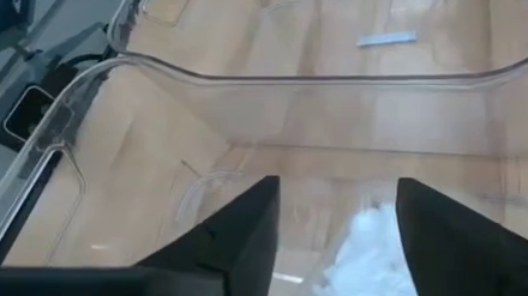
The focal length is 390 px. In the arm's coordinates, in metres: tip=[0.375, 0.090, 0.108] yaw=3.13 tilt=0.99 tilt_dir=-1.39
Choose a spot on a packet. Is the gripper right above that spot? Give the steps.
Packet: pixel (366, 265)
Where the gripper would land: (385, 273)
Offset right in the image ≈ -0.008 m
Offset up in the image ≈ 0.004 m
Image right, in the arm's axes = (cos(yaw), sin(yaw)) = (cos(3.13), sin(3.13)) = (-1.000, 0.012)
Image up, in the arm's axes = (-sin(yaw), cos(yaw)) = (-0.012, -1.000)
Move = offset right × image right + offset up × image up = -0.008 × (-1.000, 0.012) + 0.004 × (-0.012, -1.000) = (0.008, -0.004) m
Goal = tip + move = (0.375, 0.090) + (0.008, -0.004) = (0.383, 0.086) m
Length of the move = √(0.008² + (-0.004)²) = 0.009 m
Lined up (within 0.02 m)? 0.009 < 0.02, so yes
